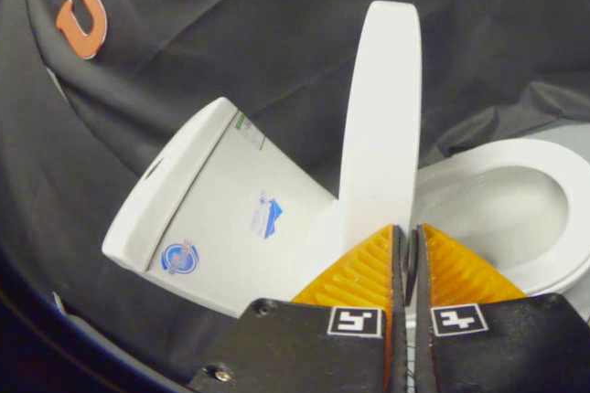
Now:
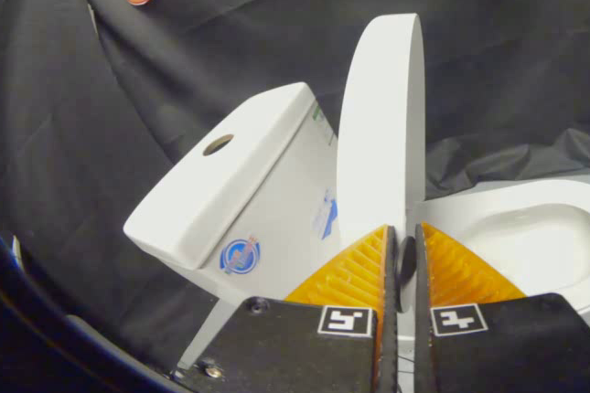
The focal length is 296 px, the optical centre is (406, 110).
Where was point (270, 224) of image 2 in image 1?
[202, 228]
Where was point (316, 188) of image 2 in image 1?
[249, 191]
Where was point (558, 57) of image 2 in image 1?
[496, 14]
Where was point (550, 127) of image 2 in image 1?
[510, 84]
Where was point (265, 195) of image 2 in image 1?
[193, 203]
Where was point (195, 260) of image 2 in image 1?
[141, 264]
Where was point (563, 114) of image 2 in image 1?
[521, 71]
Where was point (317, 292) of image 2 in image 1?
on the gripper
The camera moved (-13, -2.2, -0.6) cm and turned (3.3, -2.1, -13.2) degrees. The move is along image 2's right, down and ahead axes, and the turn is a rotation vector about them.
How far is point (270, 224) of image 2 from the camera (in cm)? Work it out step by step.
In image 1: (202, 228)
Lens distortion: too large to triangulate
Depth ≈ 28.7 cm
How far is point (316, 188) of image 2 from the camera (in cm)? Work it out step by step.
In image 1: (249, 191)
Lens distortion: too large to triangulate
Depth ≈ 41.2 cm
